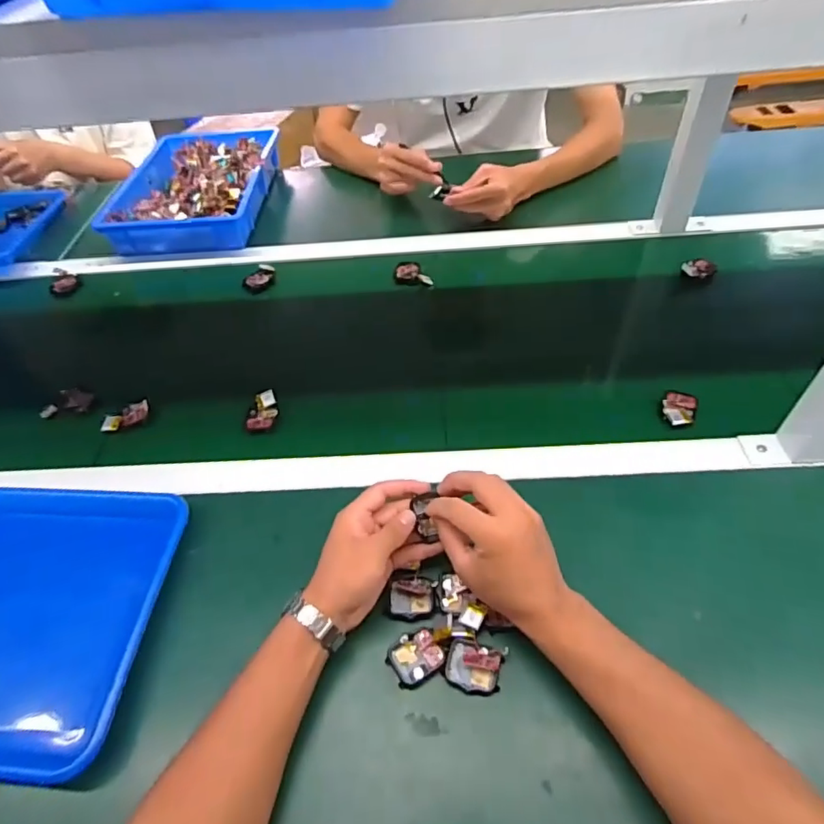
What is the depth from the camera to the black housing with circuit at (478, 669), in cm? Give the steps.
Opposite edges: (446, 661), (500, 673)
Actual span across the line of sight ≈ 4.6 cm
Span in the image = √((500 - 446)² + (673 - 661)²) = 55 px
Focal length ≈ 540 px
Distance = focal length · actual span / span in the image = 540 · 4.6 / 55 = 45.2 cm
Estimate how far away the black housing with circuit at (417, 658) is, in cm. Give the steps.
Opposite edges: (385, 659), (446, 659)
Actual span across the line of sight ≈ 5.1 cm
Span in the image = 446 - 385 = 61 px
Distance = focal length · actual span / span in the image = 540 · 5.1 / 61 = 45.1 cm
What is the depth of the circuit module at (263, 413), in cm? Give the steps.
Opposite edges: (271, 389), (252, 433)
Actual span across the line of sight ≈ 5.9 cm
Span in the image = √((271 - 252)² + (433 - 389)²) = 48 px
Distance = focal length · actual span / span in the image = 540 · 5.9 / 48 = 66.4 cm
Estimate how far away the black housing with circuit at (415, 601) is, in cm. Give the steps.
Opposite edges: (388, 599), (435, 599)
Actual span across the line of sight ≈ 4.3 cm
Span in the image = 435 - 388 = 47 px
Distance = focal length · actual span / span in the image = 540 · 4.3 / 47 = 49.4 cm
